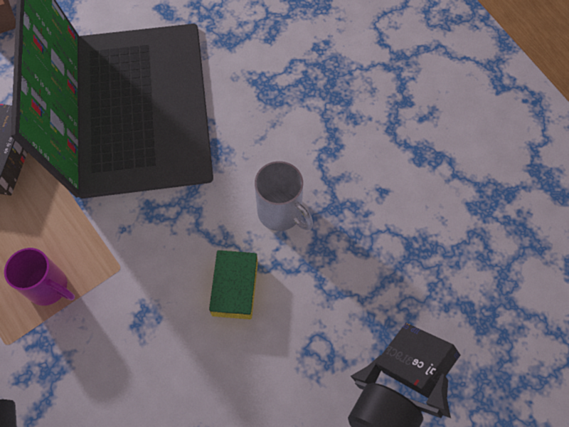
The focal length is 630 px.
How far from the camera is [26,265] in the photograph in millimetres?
997

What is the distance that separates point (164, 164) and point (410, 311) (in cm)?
48.6

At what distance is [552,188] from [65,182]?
82.7 centimetres

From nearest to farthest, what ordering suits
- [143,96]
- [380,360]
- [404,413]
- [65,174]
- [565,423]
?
[404,413]
[380,360]
[565,423]
[65,174]
[143,96]

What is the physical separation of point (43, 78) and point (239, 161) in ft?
1.144

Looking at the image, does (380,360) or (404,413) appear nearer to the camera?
(404,413)

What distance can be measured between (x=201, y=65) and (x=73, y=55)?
23.6cm

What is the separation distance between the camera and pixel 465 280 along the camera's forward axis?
40.46 inches

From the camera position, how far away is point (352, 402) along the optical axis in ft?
3.118

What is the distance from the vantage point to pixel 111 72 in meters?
1.178

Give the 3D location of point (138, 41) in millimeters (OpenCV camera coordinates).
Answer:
(-281, -330, 1208)

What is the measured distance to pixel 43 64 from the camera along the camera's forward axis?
1.021 meters

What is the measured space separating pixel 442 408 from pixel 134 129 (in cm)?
70.7

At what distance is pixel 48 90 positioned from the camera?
1.019 metres

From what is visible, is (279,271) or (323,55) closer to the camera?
(279,271)

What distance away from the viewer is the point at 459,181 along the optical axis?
1100 mm

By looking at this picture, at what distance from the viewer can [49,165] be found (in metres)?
0.975

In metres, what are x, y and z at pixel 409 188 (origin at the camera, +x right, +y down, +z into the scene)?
(0.217, -0.043, 1.094)

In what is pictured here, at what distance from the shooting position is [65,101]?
42.65 inches

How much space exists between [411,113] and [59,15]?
2.170 feet

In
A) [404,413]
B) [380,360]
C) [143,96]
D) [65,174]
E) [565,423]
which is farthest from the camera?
[143,96]

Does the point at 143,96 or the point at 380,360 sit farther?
the point at 143,96

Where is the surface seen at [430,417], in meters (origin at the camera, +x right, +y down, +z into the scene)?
(0.219, 0.305, 0.942)
